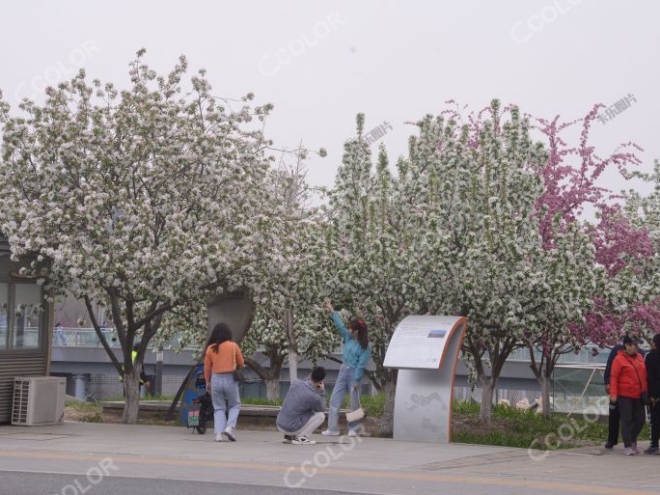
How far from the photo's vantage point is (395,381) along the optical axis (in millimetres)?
19396

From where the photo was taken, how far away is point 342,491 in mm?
11031

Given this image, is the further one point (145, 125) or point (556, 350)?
point (556, 350)

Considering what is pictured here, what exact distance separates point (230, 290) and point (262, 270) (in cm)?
66

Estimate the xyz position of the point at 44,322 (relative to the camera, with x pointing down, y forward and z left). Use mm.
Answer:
(1273, 19549, 4822)

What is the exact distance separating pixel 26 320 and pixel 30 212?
1.94 meters

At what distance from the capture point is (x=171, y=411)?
22.3 meters

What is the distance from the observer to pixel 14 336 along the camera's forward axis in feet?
62.6

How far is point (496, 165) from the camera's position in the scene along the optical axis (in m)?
19.0

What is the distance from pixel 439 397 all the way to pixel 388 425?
2398 millimetres

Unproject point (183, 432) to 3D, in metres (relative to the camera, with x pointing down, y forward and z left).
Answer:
(2.92, 18.21, 2.31)

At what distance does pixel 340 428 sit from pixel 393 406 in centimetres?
95

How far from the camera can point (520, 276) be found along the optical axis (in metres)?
18.1

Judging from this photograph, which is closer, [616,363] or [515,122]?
[616,363]

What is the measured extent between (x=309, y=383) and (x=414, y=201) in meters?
4.60

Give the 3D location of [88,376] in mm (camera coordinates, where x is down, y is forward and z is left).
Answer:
(7984, 71341, 14924)

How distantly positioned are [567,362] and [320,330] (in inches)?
422

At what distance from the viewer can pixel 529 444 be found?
58.1 ft

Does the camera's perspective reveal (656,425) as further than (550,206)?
No

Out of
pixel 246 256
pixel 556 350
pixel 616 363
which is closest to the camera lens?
pixel 616 363

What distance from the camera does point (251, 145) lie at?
2086 cm

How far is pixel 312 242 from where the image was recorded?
1947 centimetres

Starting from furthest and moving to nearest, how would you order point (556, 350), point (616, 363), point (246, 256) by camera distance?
point (556, 350), point (246, 256), point (616, 363)
